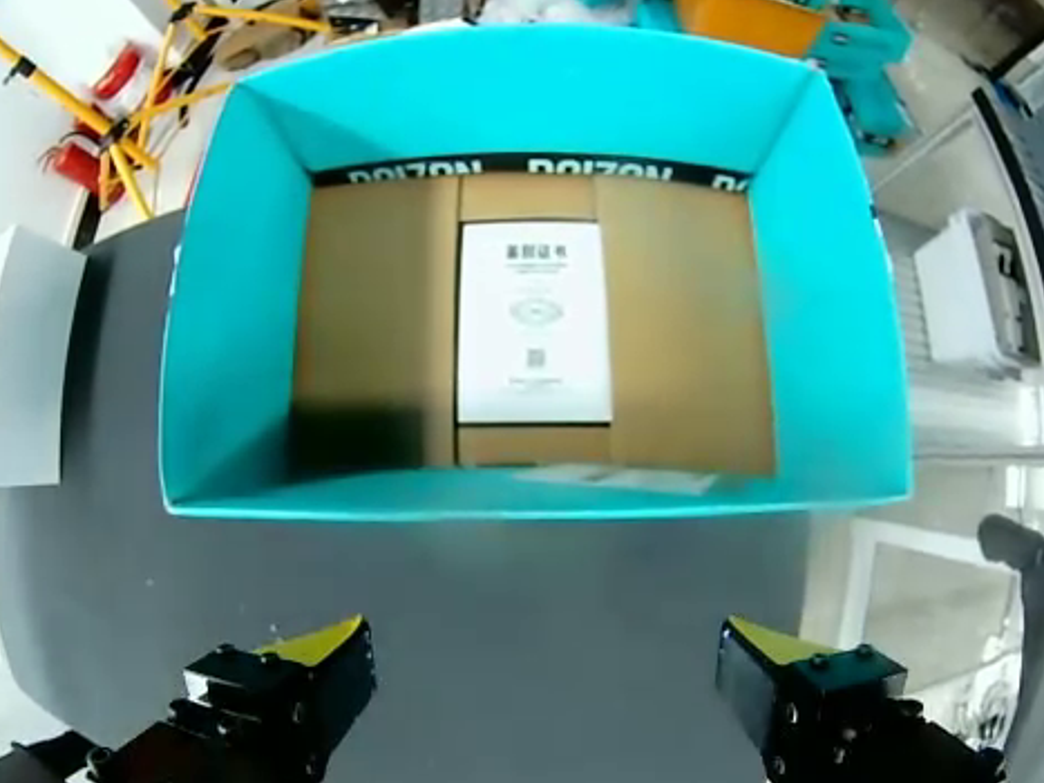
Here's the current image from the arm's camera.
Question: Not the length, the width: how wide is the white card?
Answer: 0.112 m

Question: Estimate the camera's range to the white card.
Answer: 0.346 m

